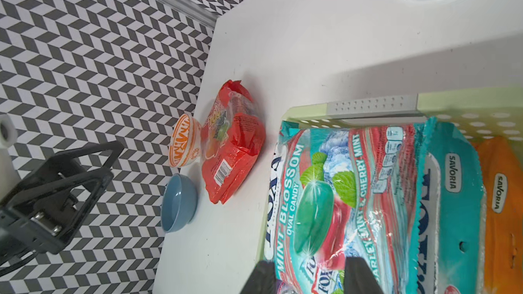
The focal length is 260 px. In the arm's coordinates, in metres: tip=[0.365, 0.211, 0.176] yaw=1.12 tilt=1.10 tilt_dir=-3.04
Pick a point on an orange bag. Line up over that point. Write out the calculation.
Orange bag: pixel (503, 177)
Where the gripper would land: (450, 251)
Offset right in the picture ≈ 0.050 m
Offset up in the picture ≈ 0.041 m
Picture right, in the arm's axes = (cos(yaw), sin(yaw)) = (cos(1.12), sin(1.12)) = (0.436, 0.900)
Picture up, in the arm's axes = (-sin(yaw), cos(yaw)) = (-0.900, 0.436)
Move = offset right × picture right + offset up × picture up = 0.050 × (0.436, 0.900) + 0.041 × (-0.900, 0.436) = (-0.015, 0.063) m
New position = tip + move = (0.365, 0.211) + (-0.015, 0.063) = (0.350, 0.274) m
Distance to move = √((-0.015)² + 0.063²) = 0.065 m
Lined up before the move (within 0.02 m)? 0.065 ≥ 0.02, so no
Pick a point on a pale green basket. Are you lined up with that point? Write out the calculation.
Pale green basket: pixel (511, 113)
Where the gripper would land: (450, 251)
Offset right in the picture ≈ 0.065 m
Offset up in the picture ≈ 0.067 m
Picture right, in the arm's axes = (cos(yaw), sin(yaw)) = (cos(1.12), sin(1.12)) = (0.436, 0.900)
Picture up, in the arm's axes = (-sin(yaw), cos(yaw)) = (-0.900, 0.436)
Move = offset right × picture right + offset up × picture up = 0.065 × (0.436, 0.900) + 0.067 × (-0.900, 0.436) = (-0.032, 0.088) m
New position = tip + move = (0.365, 0.211) + (-0.032, 0.088) = (0.333, 0.299) m
Distance to move = √((-0.032)² + 0.088²) = 0.094 m
Lined up (within 0.02 m)? 0.094 ≥ 0.02, so no
